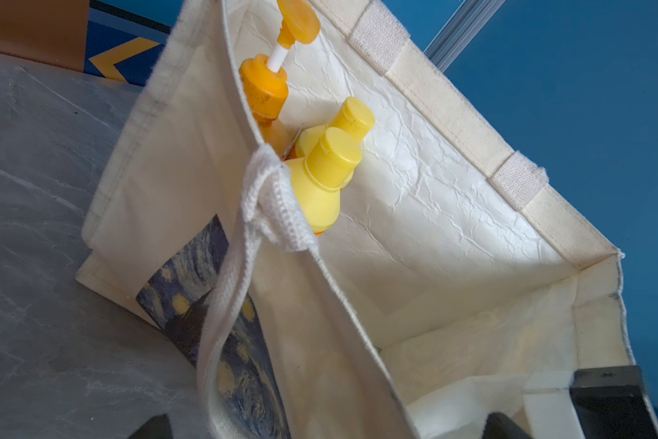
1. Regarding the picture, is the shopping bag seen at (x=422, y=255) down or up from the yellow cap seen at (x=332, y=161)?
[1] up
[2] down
2
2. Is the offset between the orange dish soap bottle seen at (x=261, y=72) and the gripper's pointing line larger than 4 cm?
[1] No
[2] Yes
2
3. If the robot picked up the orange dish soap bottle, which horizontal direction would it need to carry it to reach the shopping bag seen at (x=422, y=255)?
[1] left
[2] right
2
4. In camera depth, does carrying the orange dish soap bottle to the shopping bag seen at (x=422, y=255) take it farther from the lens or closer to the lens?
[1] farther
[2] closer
1
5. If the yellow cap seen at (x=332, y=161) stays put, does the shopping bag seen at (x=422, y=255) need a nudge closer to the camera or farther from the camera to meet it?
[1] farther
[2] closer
2
